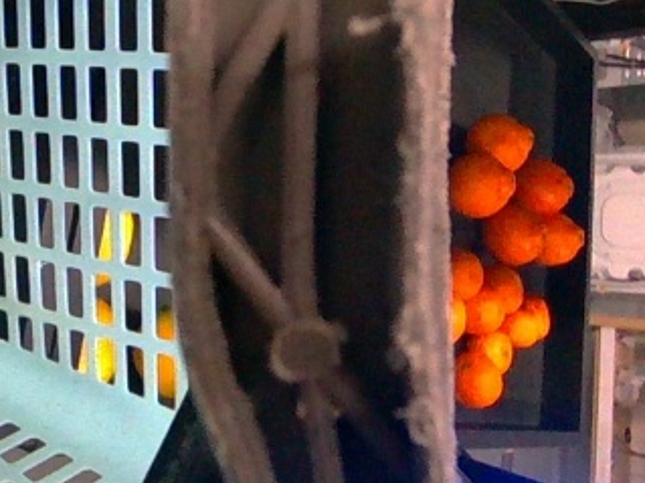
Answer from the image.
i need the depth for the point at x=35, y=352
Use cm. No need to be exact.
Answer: 33
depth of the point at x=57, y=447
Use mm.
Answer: 299
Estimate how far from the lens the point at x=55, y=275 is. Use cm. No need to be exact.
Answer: 32
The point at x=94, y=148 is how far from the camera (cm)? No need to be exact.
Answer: 29
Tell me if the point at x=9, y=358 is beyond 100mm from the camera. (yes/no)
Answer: yes
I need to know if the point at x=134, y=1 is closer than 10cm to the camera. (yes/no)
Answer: no
